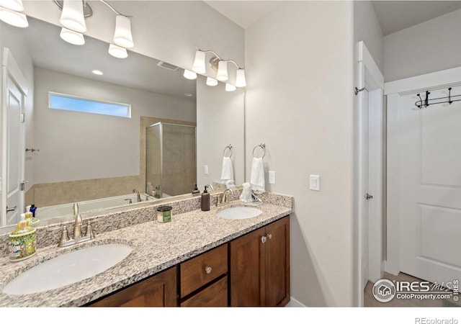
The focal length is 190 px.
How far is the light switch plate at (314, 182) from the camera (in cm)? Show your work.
Opposite edges: (314, 174), (314, 190)
True span ≈ 12.7 cm
Span in pixels = 190 − 174 = 16 px
Distance = focal length × true span ÷ span in pixels = 190 × 12.7 ÷ 16 = 150.8 cm
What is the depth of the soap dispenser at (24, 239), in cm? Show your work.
Opposite edges: (24, 218), (24, 259)
True span ≈ 18.4 cm
Span in pixels = 259 − 218 = 41 px
Distance = focal length × true span ÷ span in pixels = 190 × 18.4 ÷ 41 = 85.3 cm
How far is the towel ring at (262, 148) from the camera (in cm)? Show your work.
Opposite edges: (261, 142), (261, 158)
True span ≈ 15.3 cm
Span in pixels = 158 − 142 = 16 px
Distance = focal length × true span ÷ span in pixels = 190 × 15.3 ÷ 16 = 181.7 cm
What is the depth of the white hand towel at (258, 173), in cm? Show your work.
Opposite edges: (257, 157), (257, 193)
True span ≈ 33.5 cm
Span in pixels = 193 − 157 = 36 px
Distance = focal length × true span ÷ span in pixels = 190 × 33.5 ÷ 36 = 176.8 cm
